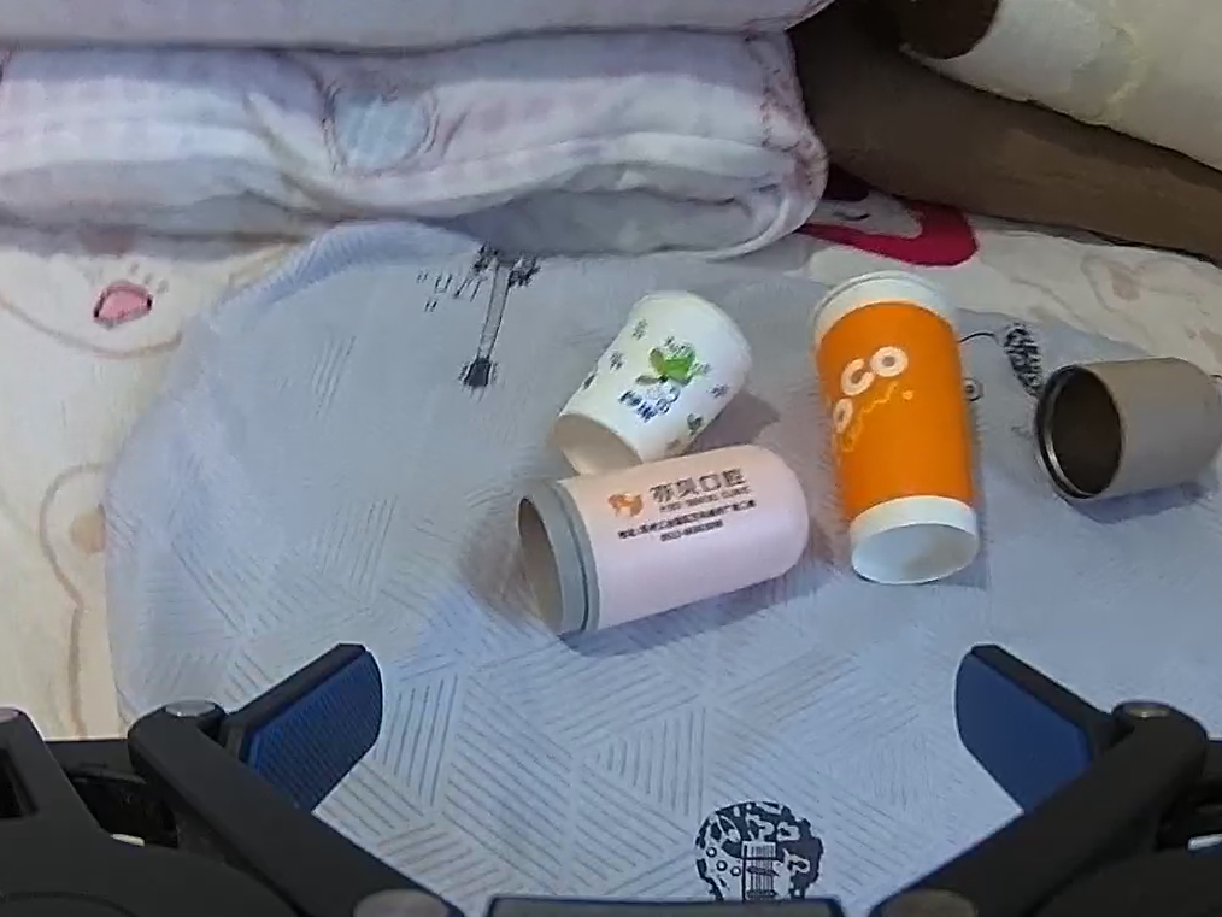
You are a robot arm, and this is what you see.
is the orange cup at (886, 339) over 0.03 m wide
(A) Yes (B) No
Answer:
(A) Yes
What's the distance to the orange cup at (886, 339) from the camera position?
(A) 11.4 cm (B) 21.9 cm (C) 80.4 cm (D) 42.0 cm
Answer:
(D) 42.0 cm
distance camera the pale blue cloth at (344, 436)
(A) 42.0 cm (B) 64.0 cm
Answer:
(A) 42.0 cm
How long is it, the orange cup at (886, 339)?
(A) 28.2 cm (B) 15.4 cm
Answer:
(B) 15.4 cm
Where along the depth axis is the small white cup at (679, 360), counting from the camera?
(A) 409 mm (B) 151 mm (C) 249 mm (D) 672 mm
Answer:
(A) 409 mm
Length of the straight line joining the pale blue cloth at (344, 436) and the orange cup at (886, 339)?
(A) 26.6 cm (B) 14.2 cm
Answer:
(A) 26.6 cm
